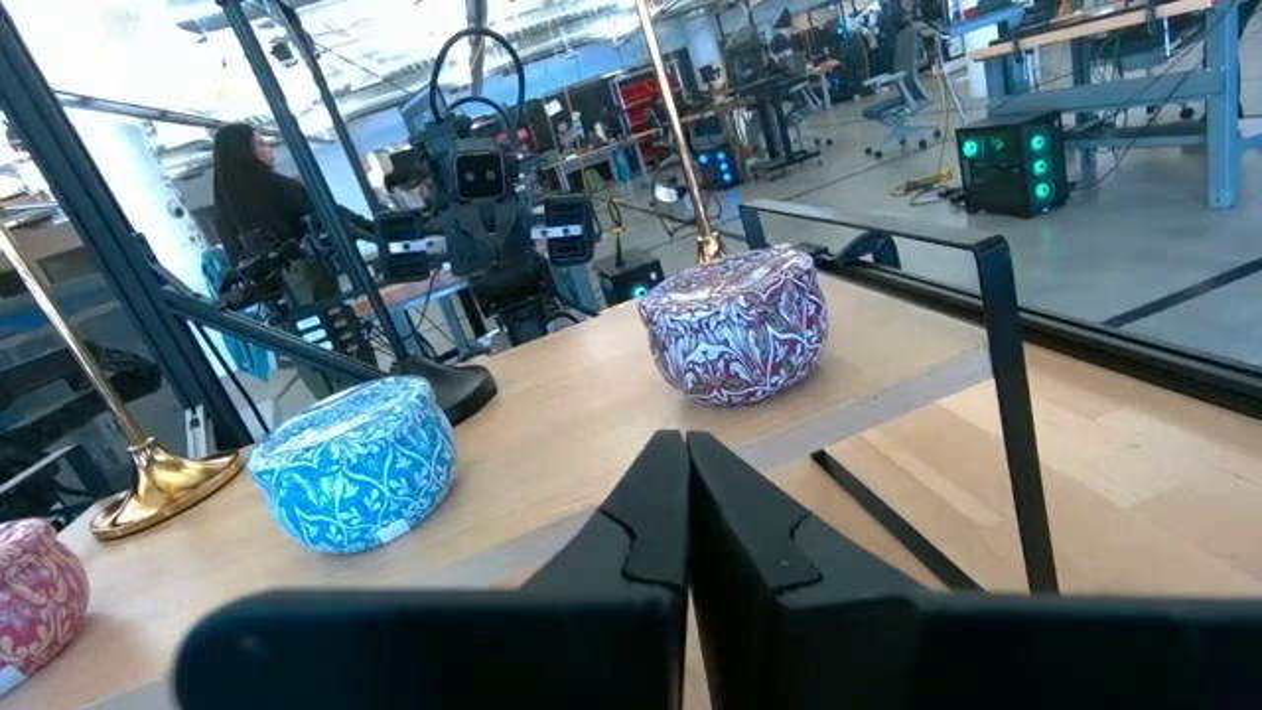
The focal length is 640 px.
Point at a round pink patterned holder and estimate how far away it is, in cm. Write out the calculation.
Position in the image: (734, 316)
Opposite edges: (655, 356), (824, 303)
Size in pixels = sqrt((824 - 655)**2 + (356 - 303)**2) = 177 px
True size ~ 5.8 cm
Distance from the camera = focal length * true size / size in pixels = 640 * 5.8 / 177 = 21.0 cm
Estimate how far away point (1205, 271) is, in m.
2.222
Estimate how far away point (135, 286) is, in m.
0.648
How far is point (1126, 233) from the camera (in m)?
2.720
